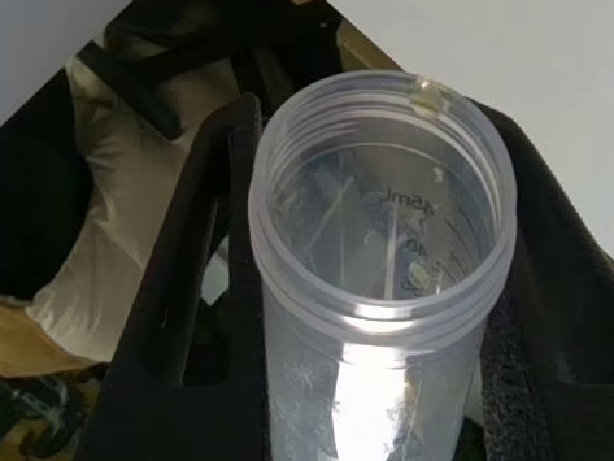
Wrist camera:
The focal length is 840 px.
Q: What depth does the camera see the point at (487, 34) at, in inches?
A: ~13.3 inches
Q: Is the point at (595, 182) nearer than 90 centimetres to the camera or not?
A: yes
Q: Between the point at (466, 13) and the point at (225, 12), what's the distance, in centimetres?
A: ~77.0 centimetres
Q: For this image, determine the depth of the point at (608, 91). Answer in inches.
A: ~12.4 inches
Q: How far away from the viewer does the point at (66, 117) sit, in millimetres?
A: ~973 millimetres
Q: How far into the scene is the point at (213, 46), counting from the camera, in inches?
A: ~40.5 inches
